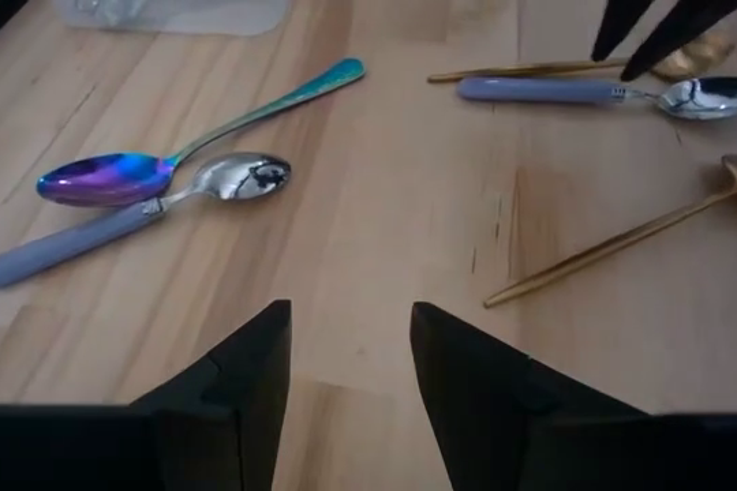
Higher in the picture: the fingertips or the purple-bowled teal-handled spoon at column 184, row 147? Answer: The purple-bowled teal-handled spoon at column 184, row 147.
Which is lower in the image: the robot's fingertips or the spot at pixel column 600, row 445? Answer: The spot at pixel column 600, row 445.
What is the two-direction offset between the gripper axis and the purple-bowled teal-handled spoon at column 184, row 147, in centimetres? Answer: Left by 9.0 centimetres and up by 2.2 centimetres.
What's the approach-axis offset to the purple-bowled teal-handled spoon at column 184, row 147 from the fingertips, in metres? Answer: 0.172 metres.
